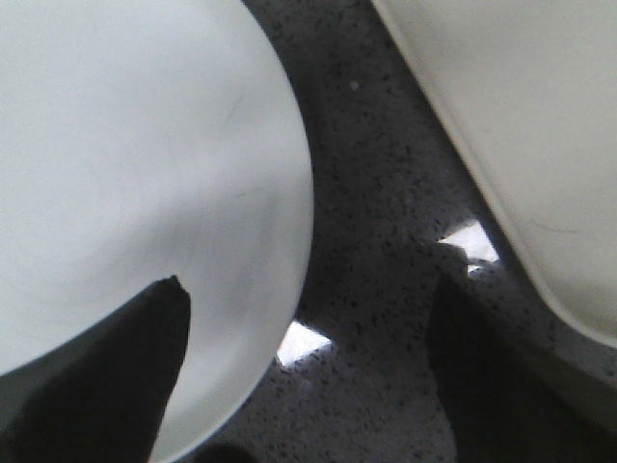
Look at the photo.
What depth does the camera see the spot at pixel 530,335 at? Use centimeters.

Approx. 14.8 centimeters

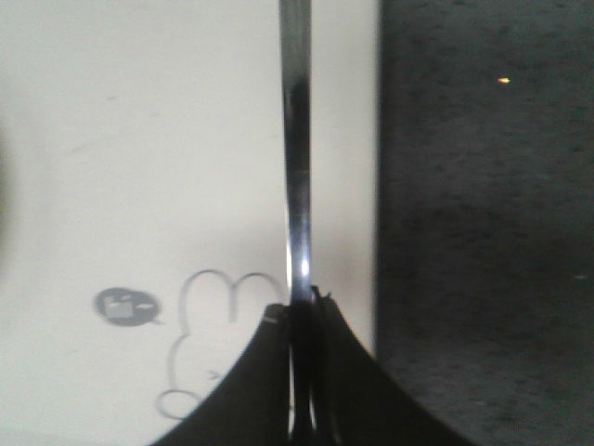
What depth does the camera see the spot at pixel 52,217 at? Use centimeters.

Approx. 21.7 centimeters

